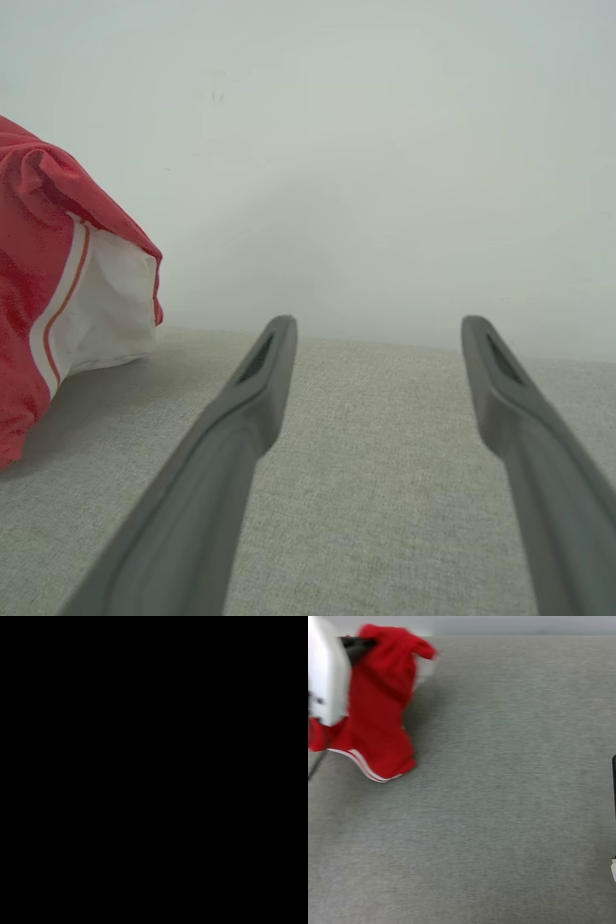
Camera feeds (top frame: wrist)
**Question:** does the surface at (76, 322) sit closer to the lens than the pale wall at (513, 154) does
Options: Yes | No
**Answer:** Yes

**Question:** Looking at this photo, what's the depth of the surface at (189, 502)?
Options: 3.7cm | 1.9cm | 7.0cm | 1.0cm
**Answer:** 7.0cm

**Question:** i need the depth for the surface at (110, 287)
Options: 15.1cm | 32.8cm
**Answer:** 32.8cm

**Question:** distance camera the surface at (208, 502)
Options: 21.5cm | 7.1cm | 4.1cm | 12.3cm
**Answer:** 7.1cm

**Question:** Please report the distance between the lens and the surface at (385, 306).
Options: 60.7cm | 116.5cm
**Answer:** 60.7cm

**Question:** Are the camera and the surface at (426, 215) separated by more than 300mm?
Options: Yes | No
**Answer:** Yes

